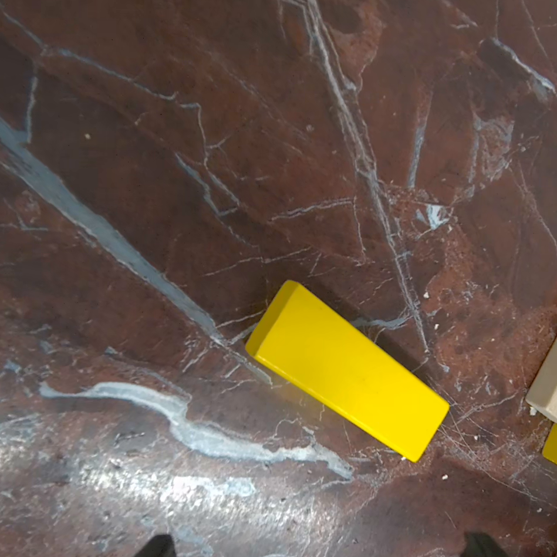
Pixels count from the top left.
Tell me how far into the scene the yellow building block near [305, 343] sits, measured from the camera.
145 millimeters from the camera.
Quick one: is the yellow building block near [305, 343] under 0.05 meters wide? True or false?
True.
